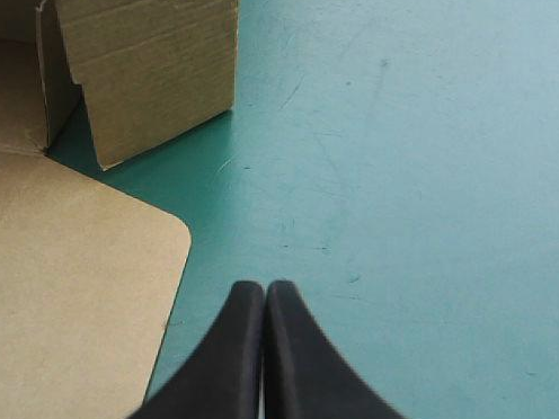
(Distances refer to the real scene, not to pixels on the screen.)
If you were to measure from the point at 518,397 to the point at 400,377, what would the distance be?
0.172 feet

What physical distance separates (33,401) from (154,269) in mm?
77

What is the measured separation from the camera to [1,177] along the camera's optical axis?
1.000 ft

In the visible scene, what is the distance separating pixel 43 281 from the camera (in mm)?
270

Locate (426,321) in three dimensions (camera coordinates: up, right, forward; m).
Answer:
(-0.054, 0.071, 0.277)

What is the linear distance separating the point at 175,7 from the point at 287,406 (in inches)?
9.04

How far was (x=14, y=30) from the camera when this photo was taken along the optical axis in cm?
36.6

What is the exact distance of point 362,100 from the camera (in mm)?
372

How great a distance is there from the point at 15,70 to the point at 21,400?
219mm

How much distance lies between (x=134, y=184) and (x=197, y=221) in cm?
4.4

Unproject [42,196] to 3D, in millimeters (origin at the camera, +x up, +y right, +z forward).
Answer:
(7, -129, 300)

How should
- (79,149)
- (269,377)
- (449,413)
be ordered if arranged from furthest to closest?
(79,149) > (449,413) > (269,377)

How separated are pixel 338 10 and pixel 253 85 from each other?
0.116 metres

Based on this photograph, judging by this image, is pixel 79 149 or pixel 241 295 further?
pixel 79 149

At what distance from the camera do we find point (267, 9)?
429mm

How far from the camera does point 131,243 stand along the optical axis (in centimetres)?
28.7

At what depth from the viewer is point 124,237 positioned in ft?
0.949

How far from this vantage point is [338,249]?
0.977 ft

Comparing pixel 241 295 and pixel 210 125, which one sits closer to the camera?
pixel 241 295

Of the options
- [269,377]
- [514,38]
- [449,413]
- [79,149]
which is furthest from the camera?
[514,38]

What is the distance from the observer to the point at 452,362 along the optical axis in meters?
0.266

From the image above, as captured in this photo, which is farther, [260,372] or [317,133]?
[317,133]

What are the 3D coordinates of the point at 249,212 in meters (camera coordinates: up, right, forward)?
(-0.002, -0.017, 0.307)
